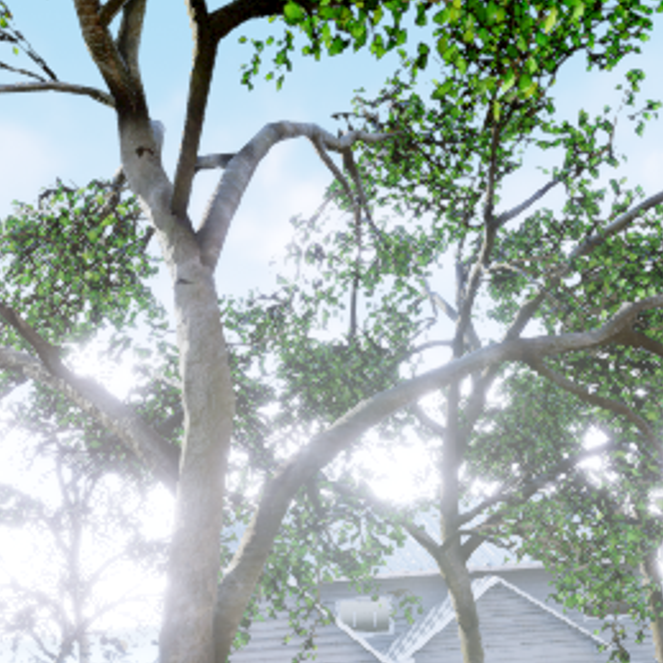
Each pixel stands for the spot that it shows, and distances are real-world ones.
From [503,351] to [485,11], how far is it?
2.89 m

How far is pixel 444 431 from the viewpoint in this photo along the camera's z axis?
17.8 meters

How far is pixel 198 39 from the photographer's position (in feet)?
23.3

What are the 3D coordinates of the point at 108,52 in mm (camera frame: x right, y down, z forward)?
(-2147, -2520, 8234)

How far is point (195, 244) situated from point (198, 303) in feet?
2.23

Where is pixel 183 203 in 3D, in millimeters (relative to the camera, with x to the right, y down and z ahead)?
(-1327, -1041, 7408)

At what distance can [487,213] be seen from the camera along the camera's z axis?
14752 millimetres

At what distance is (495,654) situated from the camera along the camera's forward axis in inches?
1010

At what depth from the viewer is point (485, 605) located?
2620 cm

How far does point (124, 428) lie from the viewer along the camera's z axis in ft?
22.9

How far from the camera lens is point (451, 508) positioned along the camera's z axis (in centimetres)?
1711

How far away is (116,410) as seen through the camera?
7.14 meters

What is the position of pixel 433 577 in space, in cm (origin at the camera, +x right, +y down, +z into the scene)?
(367, 901, 2919)

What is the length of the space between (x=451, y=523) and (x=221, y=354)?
11372 millimetres

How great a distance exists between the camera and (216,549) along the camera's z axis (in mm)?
6174
